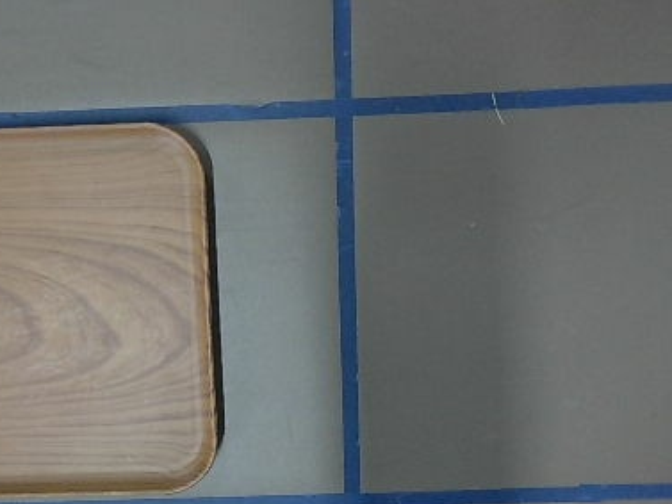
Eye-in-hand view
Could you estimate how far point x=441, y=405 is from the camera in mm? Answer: 510
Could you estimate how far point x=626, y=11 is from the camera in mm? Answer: 483
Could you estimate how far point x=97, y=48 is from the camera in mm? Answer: 468
